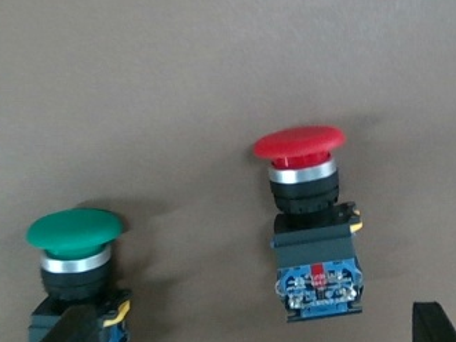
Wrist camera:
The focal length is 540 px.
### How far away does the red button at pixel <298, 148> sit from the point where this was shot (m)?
Around 0.221 m.

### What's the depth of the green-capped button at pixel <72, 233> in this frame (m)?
Around 0.230 m.

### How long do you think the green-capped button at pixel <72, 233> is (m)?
Around 0.038 m.

